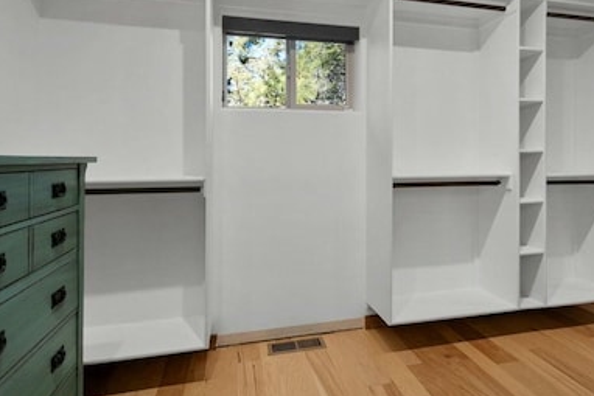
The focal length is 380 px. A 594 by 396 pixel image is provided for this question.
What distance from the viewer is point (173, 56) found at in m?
2.13

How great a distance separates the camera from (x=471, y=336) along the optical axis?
2.26 meters

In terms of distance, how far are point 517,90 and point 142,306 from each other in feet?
7.94

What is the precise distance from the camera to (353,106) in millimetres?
2341

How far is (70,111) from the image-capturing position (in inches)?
82.1

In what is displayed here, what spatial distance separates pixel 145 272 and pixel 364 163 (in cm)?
138

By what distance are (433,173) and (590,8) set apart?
1.40 meters

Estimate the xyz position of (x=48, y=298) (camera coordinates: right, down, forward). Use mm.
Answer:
(-727, 296, 1266)

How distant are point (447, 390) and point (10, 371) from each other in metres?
1.62

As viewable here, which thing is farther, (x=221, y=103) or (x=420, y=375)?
(x=221, y=103)

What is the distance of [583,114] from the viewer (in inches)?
94.3

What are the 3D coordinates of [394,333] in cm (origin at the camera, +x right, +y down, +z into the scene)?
(61, 82, 232)

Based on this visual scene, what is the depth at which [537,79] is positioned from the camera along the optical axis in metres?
2.09

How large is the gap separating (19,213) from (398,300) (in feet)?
6.35

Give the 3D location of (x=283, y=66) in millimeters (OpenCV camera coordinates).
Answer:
(-63, -814, 2303)

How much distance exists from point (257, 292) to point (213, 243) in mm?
391

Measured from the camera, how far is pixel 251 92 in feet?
7.50

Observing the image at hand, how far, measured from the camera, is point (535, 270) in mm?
2219

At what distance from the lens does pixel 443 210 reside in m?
2.43

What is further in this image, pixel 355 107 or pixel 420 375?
pixel 355 107

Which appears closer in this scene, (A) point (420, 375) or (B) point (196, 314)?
(A) point (420, 375)
